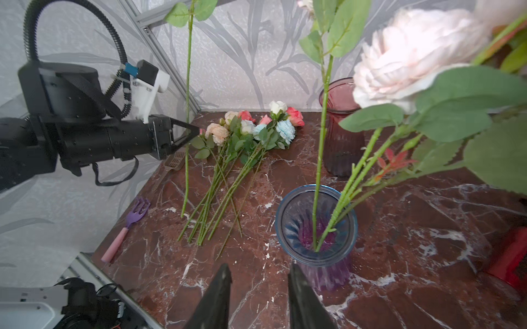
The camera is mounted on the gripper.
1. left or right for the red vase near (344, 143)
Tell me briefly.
Looks like right.
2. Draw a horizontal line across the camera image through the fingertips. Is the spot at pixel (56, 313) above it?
No.
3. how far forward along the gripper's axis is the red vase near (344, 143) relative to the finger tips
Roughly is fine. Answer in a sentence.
It's 33 centimetres.
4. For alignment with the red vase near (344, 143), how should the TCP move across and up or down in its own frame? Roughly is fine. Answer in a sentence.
You'd move 20 centimetres to the right and 6 centimetres down.
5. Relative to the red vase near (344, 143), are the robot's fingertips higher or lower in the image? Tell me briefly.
The robot's fingertips are lower in the image.
